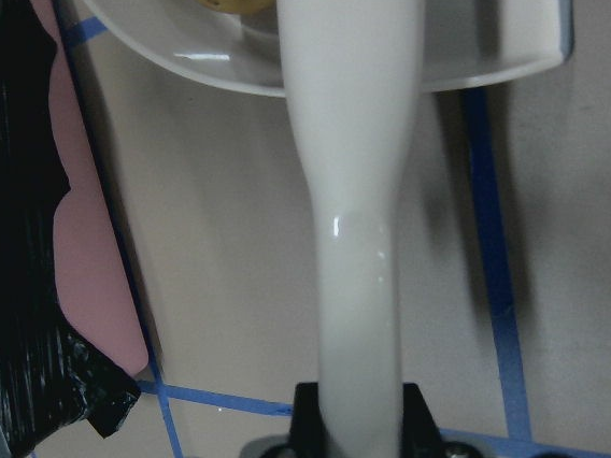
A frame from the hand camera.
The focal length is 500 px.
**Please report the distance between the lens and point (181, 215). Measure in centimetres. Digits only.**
28.8

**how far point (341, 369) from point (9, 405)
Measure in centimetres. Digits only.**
21.2

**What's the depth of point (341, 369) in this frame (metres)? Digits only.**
0.133

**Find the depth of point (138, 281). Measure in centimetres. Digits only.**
32.6

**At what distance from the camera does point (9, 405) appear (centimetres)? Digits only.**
25.9

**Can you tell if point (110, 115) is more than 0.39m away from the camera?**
No

